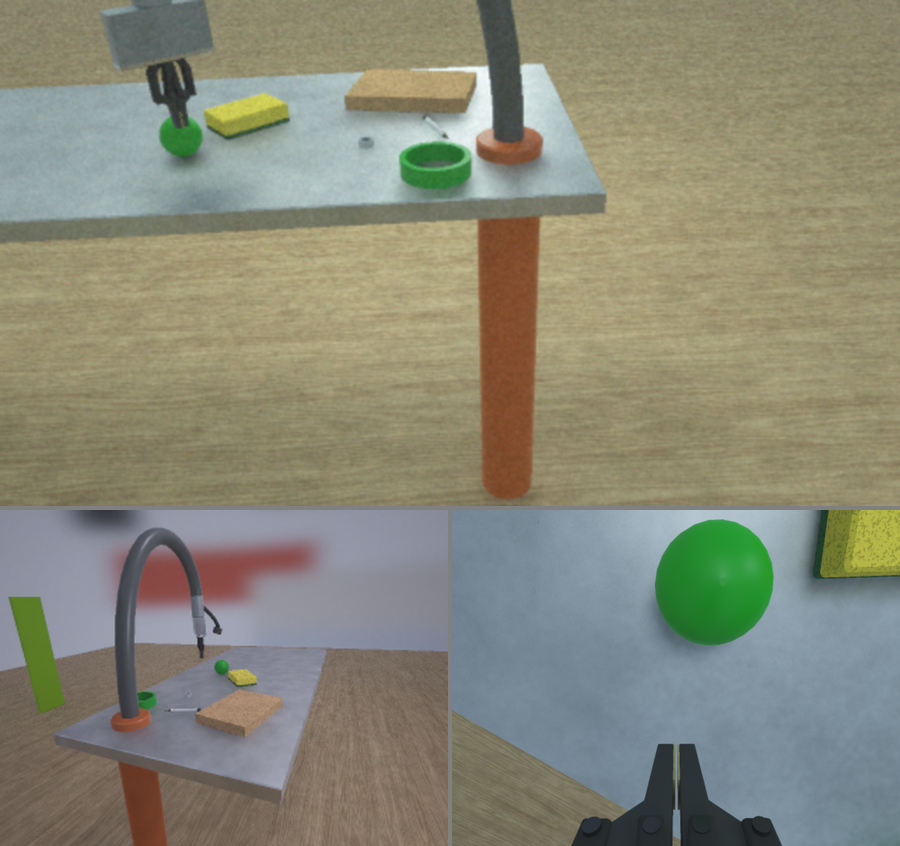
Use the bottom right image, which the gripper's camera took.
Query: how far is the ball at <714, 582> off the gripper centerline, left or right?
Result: 1.4cm to the right
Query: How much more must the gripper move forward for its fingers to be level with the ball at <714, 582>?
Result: 1.2cm
